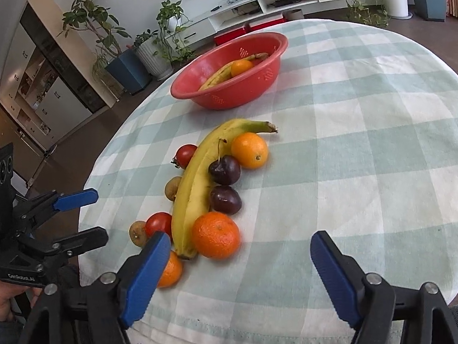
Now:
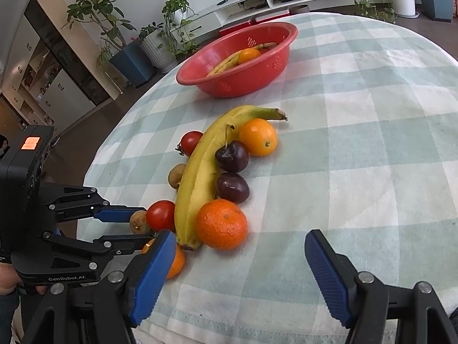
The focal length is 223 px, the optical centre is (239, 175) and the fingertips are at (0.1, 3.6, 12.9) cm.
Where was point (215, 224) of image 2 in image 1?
[209, 235]
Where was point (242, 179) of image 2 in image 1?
[234, 191]
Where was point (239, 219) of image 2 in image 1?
[231, 230]
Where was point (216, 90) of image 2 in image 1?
[209, 102]
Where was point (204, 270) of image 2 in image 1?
[200, 278]
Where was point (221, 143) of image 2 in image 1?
[214, 156]
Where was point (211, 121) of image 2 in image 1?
[205, 133]
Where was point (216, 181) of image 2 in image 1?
[210, 193]
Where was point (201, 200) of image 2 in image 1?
[196, 213]
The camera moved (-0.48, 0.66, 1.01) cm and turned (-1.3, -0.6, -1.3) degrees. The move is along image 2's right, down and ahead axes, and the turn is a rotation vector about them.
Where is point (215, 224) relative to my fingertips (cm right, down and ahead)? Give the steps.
In image 1: (209, 235)
Lens distortion: small
Corrected for the turn = (209, 235) rotated by (1.3, 0.6, 1.3) degrees = (210, 229)
Shift in x = 210 - 215 = -5 px, too small to triangulate
Depth ≈ 15.4 cm
Right of the camera = (x - centre x) × depth / focal length = (215 - 239) × 15.4 / 223 = -1.7 cm
Down from the camera = (y - centre y) × depth / focal length = (224 - 175) × 15.4 / 223 = 3.4 cm
Offset = (right, down, depth) - fingertips = (-1.7, 3.4, 15.4) - (0.1, 3.6, 12.9) = (-1.8, -0.2, 2.5) cm
Would the fingertips close on that exact spot? no
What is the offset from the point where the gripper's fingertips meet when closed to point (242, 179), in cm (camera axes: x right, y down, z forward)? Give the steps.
In image 1: (234, 191)
Lens distortion: small
Corrected for the turn = (234, 191) rotated by (1.3, 0.6, 1.3) degrees = (236, 186)
Shift in y = 186 - 179 = 7 px, too small to triangulate
Depth ≈ 18.8 cm
Right of the camera = (x - centre x) × depth / focal length = (242 - 239) × 18.8 / 223 = 0.3 cm
Down from the camera = (y - centre y) × depth / focal length = (179 - 175) × 18.8 / 223 = 0.3 cm
Offset = (right, down, depth) - fingertips = (0.3, 0.3, 18.8) - (0.1, 3.6, 12.9) = (0.2, -3.3, 5.9) cm
Would the fingertips close on that exact spot? no
